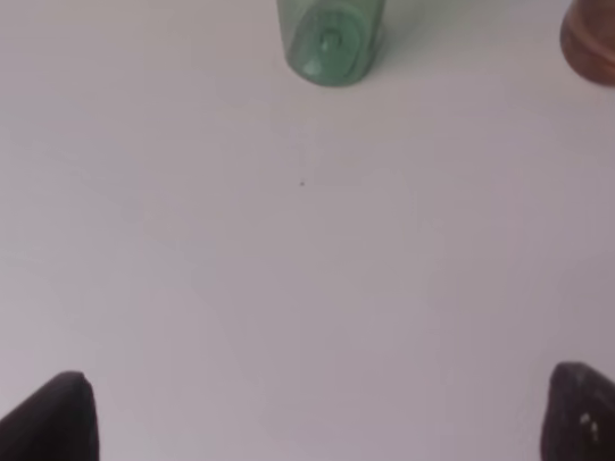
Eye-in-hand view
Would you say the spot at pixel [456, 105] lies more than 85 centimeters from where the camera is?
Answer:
no
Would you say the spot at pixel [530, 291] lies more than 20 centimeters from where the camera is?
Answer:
yes
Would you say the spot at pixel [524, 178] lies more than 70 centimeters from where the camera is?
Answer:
no
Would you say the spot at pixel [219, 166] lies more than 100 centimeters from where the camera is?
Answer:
no
